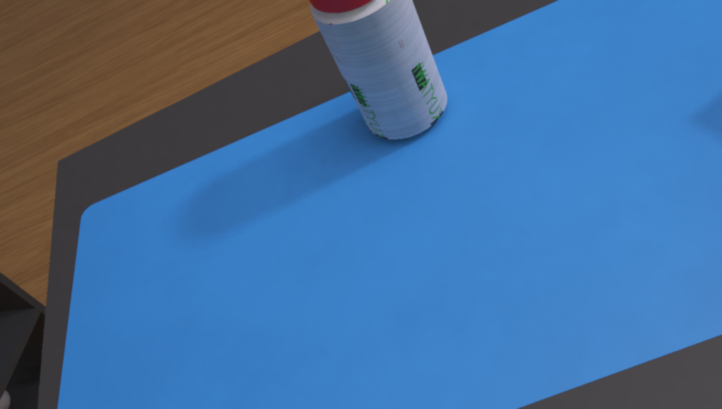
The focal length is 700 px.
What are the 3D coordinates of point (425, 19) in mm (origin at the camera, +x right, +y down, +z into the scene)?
(57, -165, 626)

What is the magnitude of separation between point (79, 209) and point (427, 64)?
0.346 metres

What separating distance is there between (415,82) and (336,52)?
0.060m

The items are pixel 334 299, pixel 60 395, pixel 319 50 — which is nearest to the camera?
pixel 334 299

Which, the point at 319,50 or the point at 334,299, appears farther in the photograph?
the point at 319,50

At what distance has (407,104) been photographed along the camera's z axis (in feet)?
1.659

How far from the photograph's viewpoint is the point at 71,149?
221.3 centimetres

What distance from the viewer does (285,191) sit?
1.802 ft

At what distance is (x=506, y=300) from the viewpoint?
0.418 meters

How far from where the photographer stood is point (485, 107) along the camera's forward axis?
0.527 metres

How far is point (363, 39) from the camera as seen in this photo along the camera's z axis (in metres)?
0.462

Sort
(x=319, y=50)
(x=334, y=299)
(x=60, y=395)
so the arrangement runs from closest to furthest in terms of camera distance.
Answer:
(x=334, y=299) < (x=60, y=395) < (x=319, y=50)

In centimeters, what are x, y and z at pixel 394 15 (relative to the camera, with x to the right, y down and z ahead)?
(2.2, -12.3, 45.9)

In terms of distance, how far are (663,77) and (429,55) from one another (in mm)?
162

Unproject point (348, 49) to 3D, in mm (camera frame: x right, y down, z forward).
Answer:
(-8, -104, 471)

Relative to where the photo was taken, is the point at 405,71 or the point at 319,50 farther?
the point at 319,50

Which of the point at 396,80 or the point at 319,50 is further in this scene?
the point at 319,50

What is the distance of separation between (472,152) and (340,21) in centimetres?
13.3

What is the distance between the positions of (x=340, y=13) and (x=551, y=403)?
0.269m

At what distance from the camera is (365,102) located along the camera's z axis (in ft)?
1.678

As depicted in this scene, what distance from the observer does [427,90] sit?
50.9 centimetres

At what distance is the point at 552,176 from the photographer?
0.464m

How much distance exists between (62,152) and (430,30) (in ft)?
6.216
